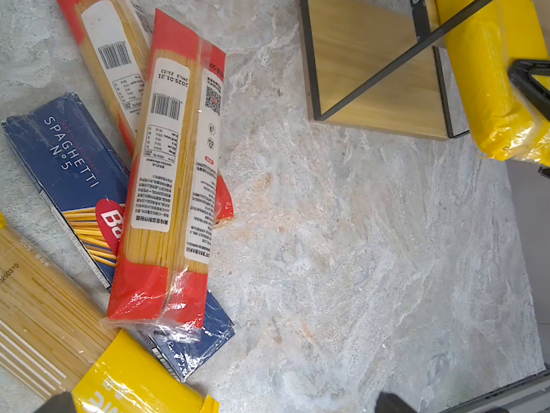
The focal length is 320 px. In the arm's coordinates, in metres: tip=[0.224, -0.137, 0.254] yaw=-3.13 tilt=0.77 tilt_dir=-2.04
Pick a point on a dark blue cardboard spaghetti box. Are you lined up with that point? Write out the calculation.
Dark blue cardboard spaghetti box: at (59, 142)
Spot straight below the gripper: (131, 328)
Gap right in the picture ≈ -0.068 m
Gap up in the picture ≈ 0.149 m
Picture right, in the arm's axes = (cos(yaw), sin(yaw)) = (cos(-3.13), sin(-3.13)) = (-1.000, -0.012)
Picture up, in the arm's axes = (-sin(yaw), cos(yaw)) = (0.012, -1.000)
Move = gap right × picture right + gap up × picture up = -0.068 × (-1.000, -0.012) + 0.149 × (0.012, -1.000) = (0.070, -0.148) m
Target = tip + move = (0.224, -0.137) + (0.070, -0.148) = (0.294, -0.285) m
Length of the move = √(0.070² + (-0.148)²) = 0.164 m
Lined up (within 0.02 m)? 0.164 ≥ 0.02, so no
